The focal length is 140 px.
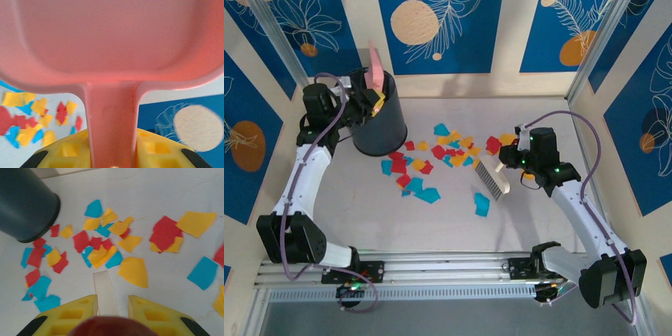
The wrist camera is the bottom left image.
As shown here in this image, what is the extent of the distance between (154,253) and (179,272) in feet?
0.211

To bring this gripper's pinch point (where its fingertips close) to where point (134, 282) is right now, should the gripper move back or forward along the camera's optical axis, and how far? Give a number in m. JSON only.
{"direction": "forward", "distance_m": 0.209}

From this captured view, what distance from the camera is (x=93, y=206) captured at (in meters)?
0.443

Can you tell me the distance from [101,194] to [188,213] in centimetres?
27.1

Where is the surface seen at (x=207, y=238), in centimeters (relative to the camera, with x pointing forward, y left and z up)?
(28.3, -20.0, 2.7)

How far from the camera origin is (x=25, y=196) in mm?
392

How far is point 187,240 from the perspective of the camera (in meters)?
0.297

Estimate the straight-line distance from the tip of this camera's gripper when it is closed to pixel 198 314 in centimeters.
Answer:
22.6

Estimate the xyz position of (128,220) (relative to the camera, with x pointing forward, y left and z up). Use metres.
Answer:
(0.372, -0.047, 0.085)

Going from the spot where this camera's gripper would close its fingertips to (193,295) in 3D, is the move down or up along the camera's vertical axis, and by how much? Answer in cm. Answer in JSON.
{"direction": "down", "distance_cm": 4.7}

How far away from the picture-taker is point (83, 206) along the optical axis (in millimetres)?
459

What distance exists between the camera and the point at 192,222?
0.308 m

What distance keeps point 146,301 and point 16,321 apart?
0.442m

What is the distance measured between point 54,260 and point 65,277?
0.245 ft

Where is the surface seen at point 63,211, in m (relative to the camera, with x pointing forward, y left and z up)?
(0.489, 0.171, 0.143)

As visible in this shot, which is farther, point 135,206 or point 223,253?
point 135,206

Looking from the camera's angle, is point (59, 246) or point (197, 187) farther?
point (59, 246)

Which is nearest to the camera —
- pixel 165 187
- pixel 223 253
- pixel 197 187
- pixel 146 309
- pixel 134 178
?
pixel 146 309

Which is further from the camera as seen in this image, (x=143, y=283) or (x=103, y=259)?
(x=103, y=259)

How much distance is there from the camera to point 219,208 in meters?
0.298

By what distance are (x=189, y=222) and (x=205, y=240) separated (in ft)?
0.172

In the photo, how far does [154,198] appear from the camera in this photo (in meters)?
0.369

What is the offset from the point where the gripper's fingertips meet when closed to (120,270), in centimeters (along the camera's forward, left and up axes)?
(23.2, -2.0, -1.1)

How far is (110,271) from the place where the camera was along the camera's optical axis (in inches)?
13.19

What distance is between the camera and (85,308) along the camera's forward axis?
0.236ft

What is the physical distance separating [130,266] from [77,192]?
35.2cm

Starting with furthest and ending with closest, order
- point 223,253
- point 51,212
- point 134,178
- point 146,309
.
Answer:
point 51,212 → point 134,178 → point 223,253 → point 146,309
